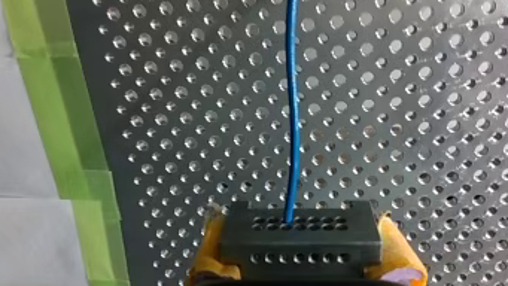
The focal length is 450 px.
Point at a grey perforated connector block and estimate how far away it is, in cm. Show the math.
Pixel: (322, 248)
Opposite edges: (221, 240), (380, 240)
Apparent size = 380 - 221 = 159 px
Real size ≈ 4.1 cm
Depth = focal length * real size / apparent size = 450 * 4.1 / 159 = 11.6 cm
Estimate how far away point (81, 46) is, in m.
0.336
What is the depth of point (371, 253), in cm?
11.4
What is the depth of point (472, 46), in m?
0.308
